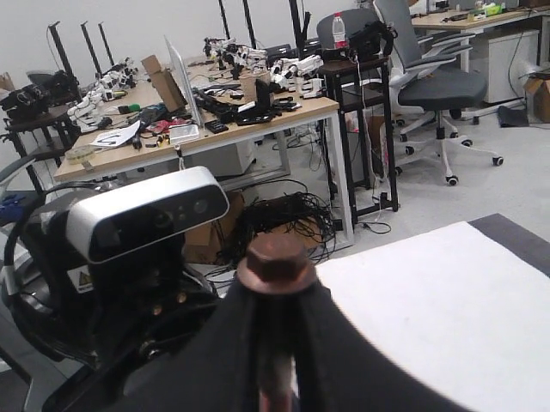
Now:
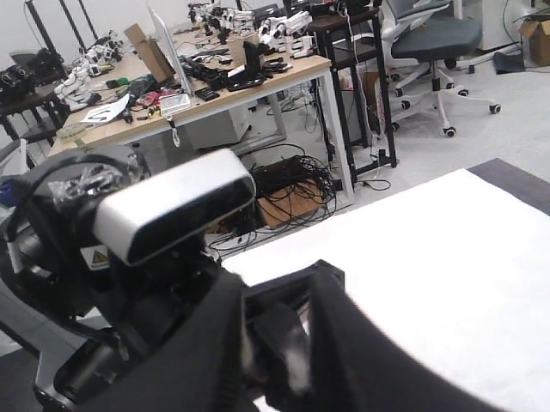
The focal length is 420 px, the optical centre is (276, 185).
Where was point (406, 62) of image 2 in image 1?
[411, 109]
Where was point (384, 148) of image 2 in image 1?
[386, 192]
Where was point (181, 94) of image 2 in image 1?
[191, 125]
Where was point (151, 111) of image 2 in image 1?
[160, 139]
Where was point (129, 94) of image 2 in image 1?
[140, 121]
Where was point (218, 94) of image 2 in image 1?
[227, 128]
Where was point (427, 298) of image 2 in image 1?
[423, 351]
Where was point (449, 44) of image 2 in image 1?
[455, 95]
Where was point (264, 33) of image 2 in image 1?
[276, 72]
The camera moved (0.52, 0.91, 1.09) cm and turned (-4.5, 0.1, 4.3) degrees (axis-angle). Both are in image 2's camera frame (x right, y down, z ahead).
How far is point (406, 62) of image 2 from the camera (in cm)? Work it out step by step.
Match in image 1: (411, 109)
Lens distortion: small
With the camera's turn undone = (411, 109) rotated by (4.5, -0.1, -4.3) degrees = (405, 64)
Parallax in y = 64 - 62 = 2 px, too small to triangulate
Depth by eye ≈ 244.9 cm
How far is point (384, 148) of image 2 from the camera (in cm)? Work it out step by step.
Match in image 1: (386, 192)
Lens distortion: small
With the camera's turn undone = (386, 192) rotated by (4.5, -0.1, -4.3) degrees = (384, 151)
Parallax in y = 151 - 148 = 3 px, too small to triangulate
Depth by eye ≈ 249.4 cm
